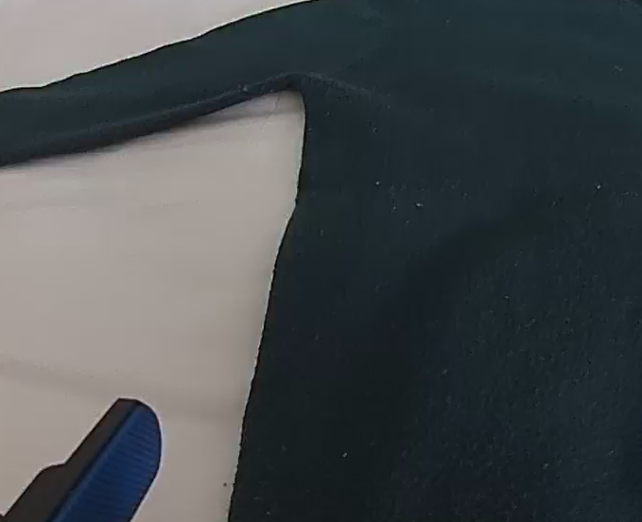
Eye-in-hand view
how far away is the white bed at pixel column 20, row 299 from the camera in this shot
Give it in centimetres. Roughly 29.1 centimetres.
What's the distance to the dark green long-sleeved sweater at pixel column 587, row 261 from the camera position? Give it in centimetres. Approximately 25.9 centimetres.
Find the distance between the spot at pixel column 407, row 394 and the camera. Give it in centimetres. The depth is 22.9 centimetres.
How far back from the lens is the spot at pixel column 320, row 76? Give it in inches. It's roughly 14.9 inches from the lens.
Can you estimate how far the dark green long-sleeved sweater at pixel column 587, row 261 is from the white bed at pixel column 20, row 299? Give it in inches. 11.7 inches or so.
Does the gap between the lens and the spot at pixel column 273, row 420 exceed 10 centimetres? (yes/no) Yes.
